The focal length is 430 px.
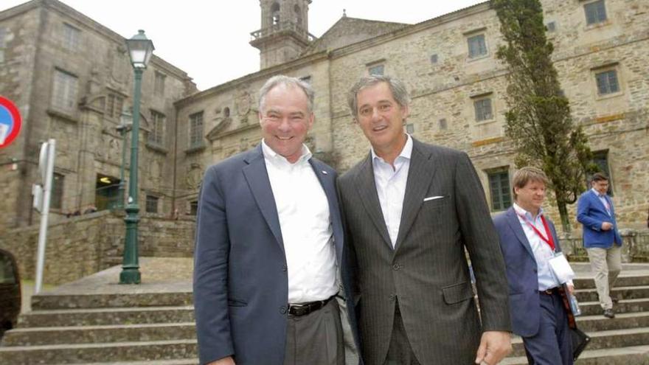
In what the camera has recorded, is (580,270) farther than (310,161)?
Yes

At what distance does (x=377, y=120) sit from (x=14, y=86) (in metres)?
24.8

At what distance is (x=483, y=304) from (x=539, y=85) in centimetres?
1583

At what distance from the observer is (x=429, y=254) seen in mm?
2096

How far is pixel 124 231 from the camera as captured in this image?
518 inches

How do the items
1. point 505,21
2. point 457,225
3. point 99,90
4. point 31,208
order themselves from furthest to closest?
point 99,90 > point 31,208 > point 505,21 > point 457,225

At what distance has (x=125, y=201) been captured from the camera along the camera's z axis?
2405 cm

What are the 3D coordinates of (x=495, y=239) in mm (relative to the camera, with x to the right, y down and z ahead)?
(847, 281, 2109)

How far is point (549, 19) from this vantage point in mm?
18422

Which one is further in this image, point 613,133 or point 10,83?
point 10,83

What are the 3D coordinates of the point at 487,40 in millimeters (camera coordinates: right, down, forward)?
(7492, -6494, 19578)

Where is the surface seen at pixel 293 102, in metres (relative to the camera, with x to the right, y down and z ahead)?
(-0.16, -0.42, 2.21)

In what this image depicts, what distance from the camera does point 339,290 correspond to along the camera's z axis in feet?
7.14

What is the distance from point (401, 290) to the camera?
2.05 meters

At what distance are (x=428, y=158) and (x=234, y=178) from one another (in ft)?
3.36

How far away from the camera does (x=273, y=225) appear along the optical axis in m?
2.03

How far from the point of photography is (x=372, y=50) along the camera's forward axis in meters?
22.5

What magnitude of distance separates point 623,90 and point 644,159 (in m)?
2.87

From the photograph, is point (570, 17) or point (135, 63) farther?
point (570, 17)

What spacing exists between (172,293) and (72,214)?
17.2m

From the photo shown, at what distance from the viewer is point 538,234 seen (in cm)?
364

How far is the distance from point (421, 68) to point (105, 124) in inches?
688

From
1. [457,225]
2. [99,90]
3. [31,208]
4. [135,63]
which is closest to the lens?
[457,225]
